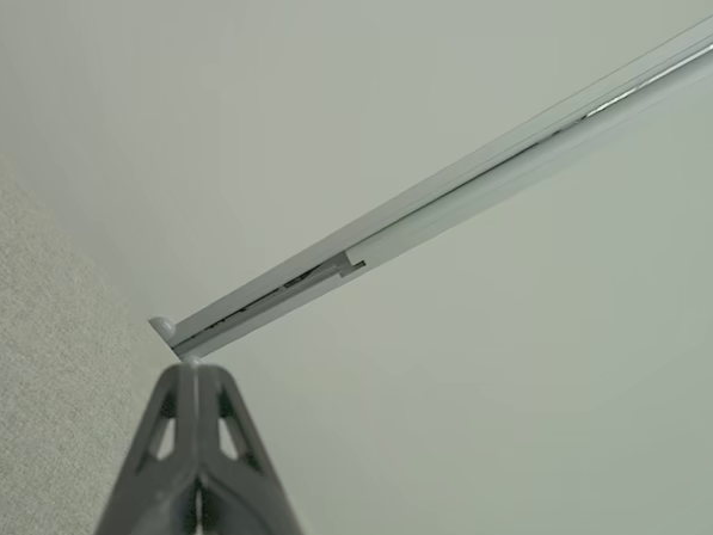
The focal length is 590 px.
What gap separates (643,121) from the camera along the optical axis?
761 millimetres

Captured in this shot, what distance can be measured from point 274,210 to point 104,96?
23.4cm

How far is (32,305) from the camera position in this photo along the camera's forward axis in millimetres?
277

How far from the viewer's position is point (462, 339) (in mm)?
846

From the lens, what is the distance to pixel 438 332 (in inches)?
32.82

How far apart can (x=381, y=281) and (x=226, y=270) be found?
0.20m

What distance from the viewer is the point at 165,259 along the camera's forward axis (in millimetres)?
710

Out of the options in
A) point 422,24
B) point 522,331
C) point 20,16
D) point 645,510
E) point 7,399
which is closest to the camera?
point 7,399

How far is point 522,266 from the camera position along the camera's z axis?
0.82m

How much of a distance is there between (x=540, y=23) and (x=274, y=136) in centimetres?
30.0

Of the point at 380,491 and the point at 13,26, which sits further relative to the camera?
the point at 380,491

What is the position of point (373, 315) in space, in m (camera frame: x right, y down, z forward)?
(0.021, 0.065, 0.804)

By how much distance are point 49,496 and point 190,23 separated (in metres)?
0.54

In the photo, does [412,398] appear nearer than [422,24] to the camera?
No

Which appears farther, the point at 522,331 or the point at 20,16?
the point at 522,331

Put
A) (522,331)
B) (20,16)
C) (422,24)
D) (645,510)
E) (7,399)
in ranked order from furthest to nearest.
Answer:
(645,510)
(522,331)
(422,24)
(20,16)
(7,399)

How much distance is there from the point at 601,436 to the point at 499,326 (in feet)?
0.91

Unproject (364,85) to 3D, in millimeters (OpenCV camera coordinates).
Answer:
(6, -198, 688)

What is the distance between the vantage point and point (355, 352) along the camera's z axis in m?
0.82

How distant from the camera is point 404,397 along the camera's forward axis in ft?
2.84

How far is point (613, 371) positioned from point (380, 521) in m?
0.41

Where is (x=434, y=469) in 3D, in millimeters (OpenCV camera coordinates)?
(122, 317, 936)

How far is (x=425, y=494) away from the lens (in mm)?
955
